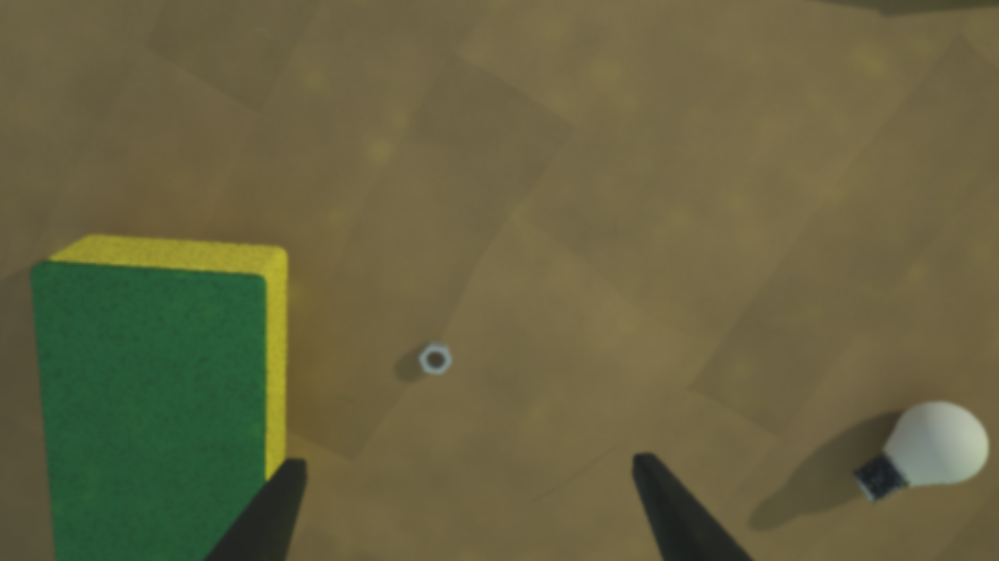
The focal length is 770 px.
**Question:** Are the gripper and the sponge aligned to within 0.04m? Write 1 for yes and 0 for no.
**Answer:** 0

**Question:** The gripper needs to line up with the bulb; what side-to-side move does that take?
**Answer:** For the bulb: 0.153m to the right.

**Question:** fingertips—the nut distance?
**Answer:** I'd put it at 0.105m.

**Question:** How far should I advance the hand so its fingertips are level with the bulb?
**Answer:** Something like 0.082m.

**Question:** if the hand moves 0.03m straight ahead, does it still fall short of the sponge
Write 1 for yes and 0 for no.
**Answer:** 1

